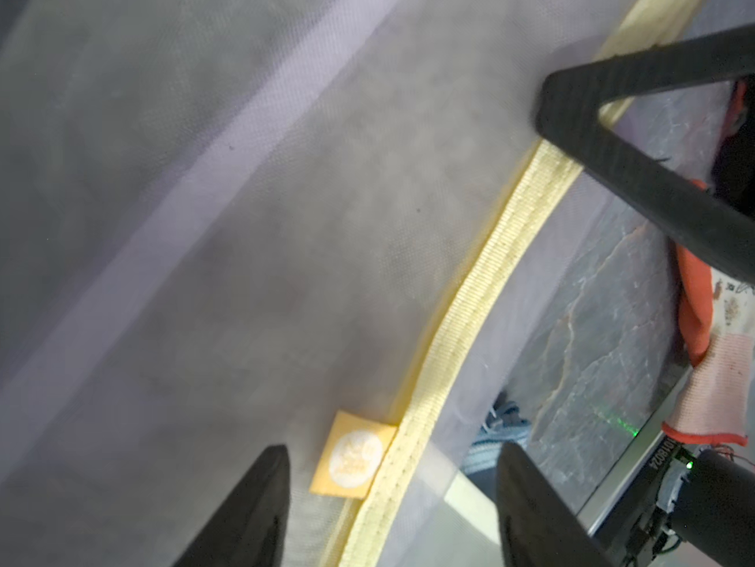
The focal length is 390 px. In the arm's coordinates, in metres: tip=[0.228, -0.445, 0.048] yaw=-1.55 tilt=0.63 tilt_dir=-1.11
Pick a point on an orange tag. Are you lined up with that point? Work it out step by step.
Orange tag: pixel (357, 443)
Where the gripper would land if lowered straight down: (331, 405)
Gap right in the picture ~ 0.009 m
Gap up in the picture ~ -0.016 m
Picture right, in the arm's axes = (cos(yaw), sin(yaw)) = (cos(-1.55), sin(-1.55)) = (0.021, -1.000)
Picture up, in the arm's axes = (-sin(yaw), cos(yaw)) = (1.000, 0.021)
Move = gap right * picture right + gap up * picture up = 0.009 * (0.021, -1.000) + (-0.016) * (1.000, 0.021) = (-0.016, -0.009) m
New position = tip + move = (0.228, -0.445) + (-0.016, -0.009) = (0.212, -0.454) m
Distance to move = sqrt((-0.016)**2 + (-0.009)**2) = 0.018 m
Lined up (within 0.02 m)? 0.018 < 0.02, so yes
